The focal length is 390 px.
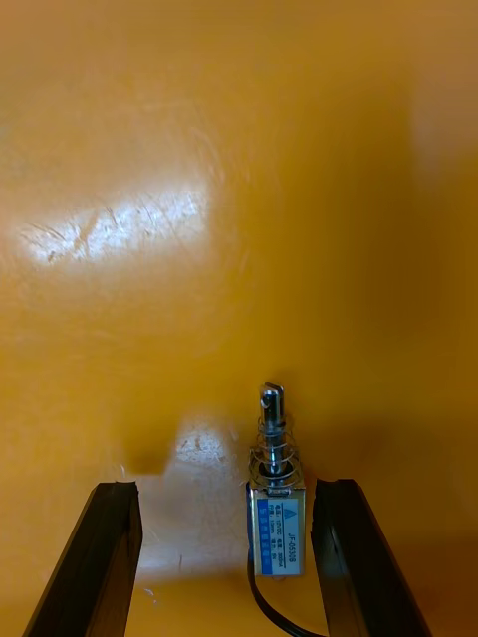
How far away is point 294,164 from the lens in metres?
0.09

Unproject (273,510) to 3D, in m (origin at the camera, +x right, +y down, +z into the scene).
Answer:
(0.011, 0.049, 0.094)

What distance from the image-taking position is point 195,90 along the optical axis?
0.282ft

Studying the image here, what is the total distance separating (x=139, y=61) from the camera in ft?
0.28

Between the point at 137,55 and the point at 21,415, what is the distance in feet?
0.32

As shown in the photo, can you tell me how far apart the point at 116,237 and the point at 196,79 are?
0.131ft

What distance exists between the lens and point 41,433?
0.359 ft

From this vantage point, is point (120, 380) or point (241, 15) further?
point (120, 380)

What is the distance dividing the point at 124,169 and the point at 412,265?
7.2cm

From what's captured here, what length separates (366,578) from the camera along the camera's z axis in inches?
2.82

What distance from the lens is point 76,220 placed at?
0.308 feet

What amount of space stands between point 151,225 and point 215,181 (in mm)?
18

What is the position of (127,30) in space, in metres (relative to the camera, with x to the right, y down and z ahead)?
(-0.022, -0.060, 0.083)

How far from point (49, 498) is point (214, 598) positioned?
61mm

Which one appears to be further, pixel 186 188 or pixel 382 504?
pixel 382 504

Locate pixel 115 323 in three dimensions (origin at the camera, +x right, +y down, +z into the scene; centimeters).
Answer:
(-2.9, 0.4, 10.0)

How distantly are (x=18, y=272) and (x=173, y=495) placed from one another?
7.5 cm

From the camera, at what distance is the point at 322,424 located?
10.6 centimetres

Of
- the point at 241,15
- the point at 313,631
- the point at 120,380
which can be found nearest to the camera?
the point at 241,15

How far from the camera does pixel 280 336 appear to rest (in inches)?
3.93

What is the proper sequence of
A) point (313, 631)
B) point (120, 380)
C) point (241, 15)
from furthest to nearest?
1. point (313, 631)
2. point (120, 380)
3. point (241, 15)

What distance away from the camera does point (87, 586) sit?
0.07m

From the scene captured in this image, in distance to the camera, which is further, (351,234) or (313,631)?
(313,631)
